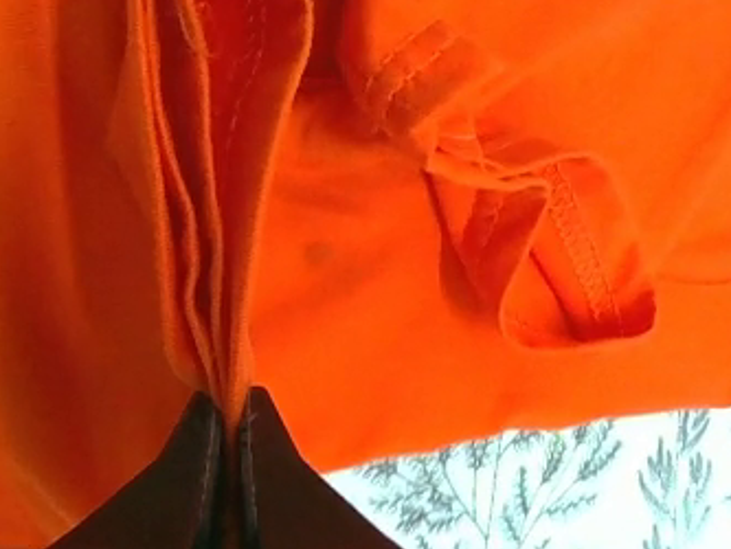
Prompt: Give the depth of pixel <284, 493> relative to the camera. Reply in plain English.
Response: Pixel <284, 493> appears at a camera distance of 9.5 cm.

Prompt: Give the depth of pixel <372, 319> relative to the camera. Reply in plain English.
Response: Pixel <372, 319> appears at a camera distance of 23.4 cm.

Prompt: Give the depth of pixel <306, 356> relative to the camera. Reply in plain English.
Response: Pixel <306, 356> appears at a camera distance of 22.5 cm.

